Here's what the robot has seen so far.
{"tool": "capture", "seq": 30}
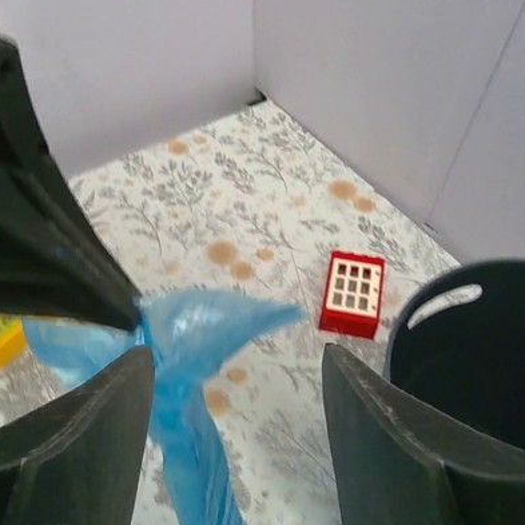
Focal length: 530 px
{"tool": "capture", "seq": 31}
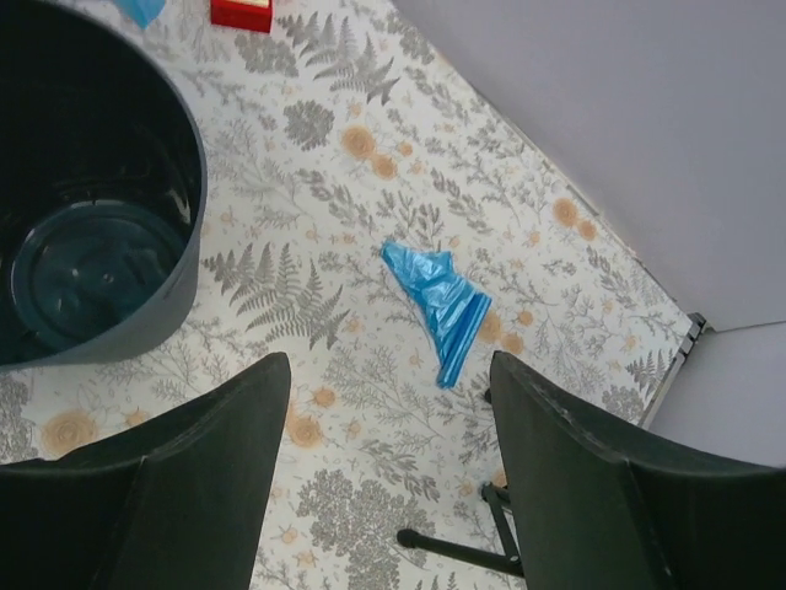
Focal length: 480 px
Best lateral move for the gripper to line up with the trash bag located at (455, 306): right.
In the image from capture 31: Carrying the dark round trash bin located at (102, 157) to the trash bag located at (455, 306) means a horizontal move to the right in the frame.
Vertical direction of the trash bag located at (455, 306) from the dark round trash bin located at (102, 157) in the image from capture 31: down
